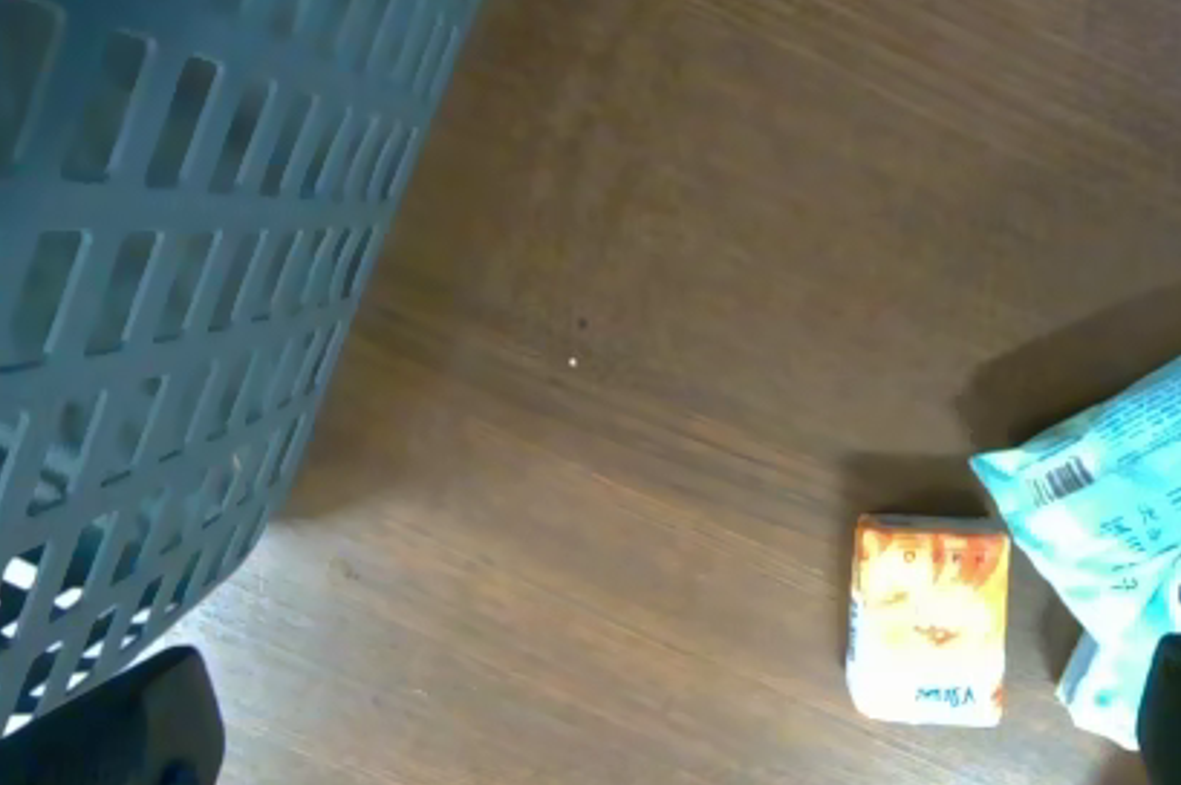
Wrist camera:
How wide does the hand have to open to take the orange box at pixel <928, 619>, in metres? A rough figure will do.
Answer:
0.06 metres
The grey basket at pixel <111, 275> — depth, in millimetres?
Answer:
196 millimetres
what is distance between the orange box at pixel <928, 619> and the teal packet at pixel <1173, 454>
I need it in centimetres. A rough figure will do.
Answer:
10 centimetres
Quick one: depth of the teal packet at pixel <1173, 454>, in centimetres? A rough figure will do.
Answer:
32 centimetres
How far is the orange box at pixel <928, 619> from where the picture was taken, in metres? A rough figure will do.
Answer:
0.35 metres
